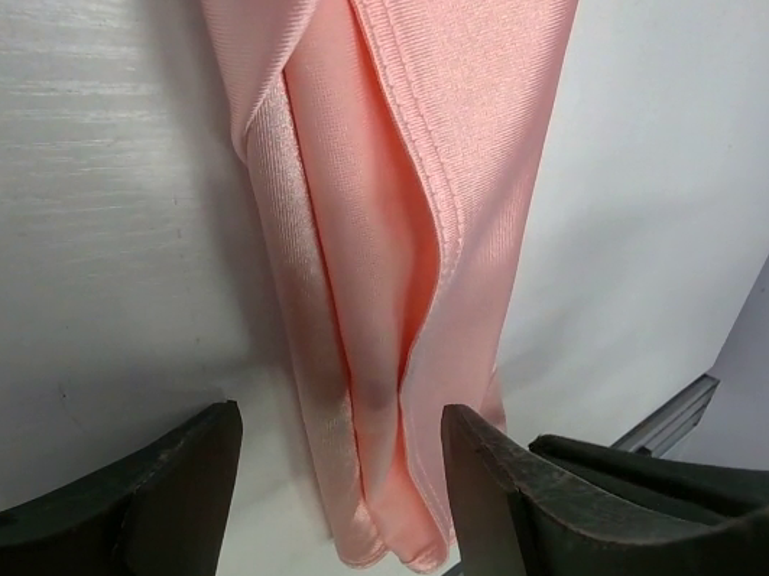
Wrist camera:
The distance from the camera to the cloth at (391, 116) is eleven centimetres.
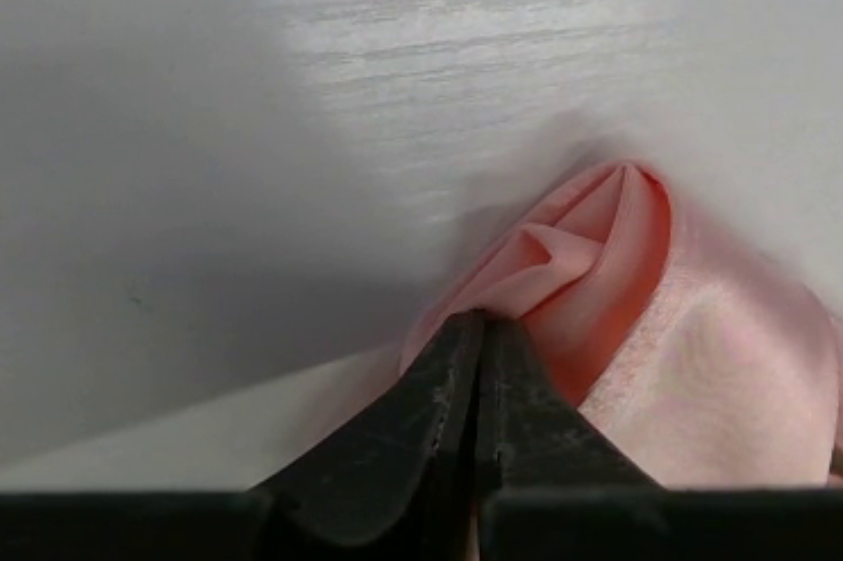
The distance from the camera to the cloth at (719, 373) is sixteen centimetres.
